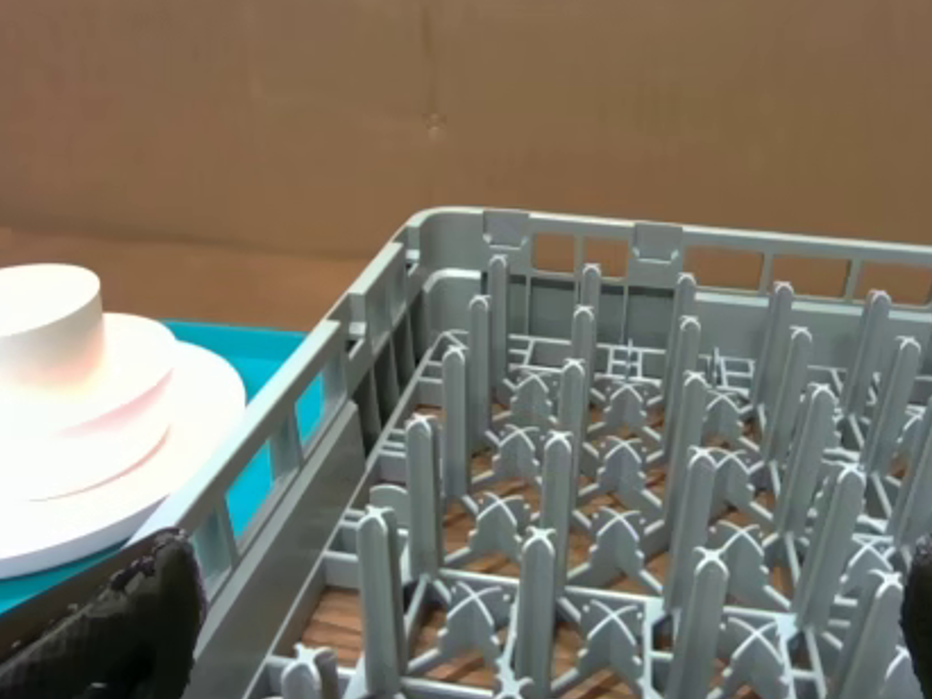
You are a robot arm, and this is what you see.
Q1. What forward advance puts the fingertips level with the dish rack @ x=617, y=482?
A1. 22.3 centimeters

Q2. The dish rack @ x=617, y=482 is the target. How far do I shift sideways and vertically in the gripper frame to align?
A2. 3.3 centimeters to the right, then 16.2 centimeters down

